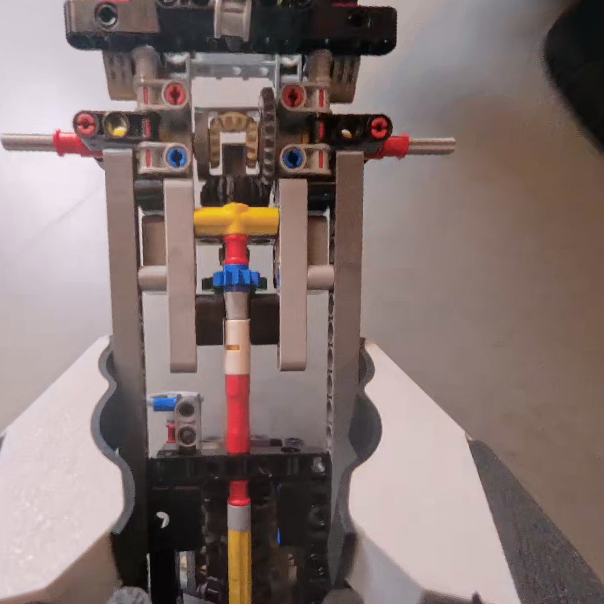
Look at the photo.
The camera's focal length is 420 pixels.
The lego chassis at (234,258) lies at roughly 0.124 m from the camera.
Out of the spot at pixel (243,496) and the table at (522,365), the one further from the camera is the table at (522,365).
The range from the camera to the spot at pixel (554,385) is 0.215 m.
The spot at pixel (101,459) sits 0.074 m from the camera.
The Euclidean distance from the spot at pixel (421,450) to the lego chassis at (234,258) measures 0.072 m.
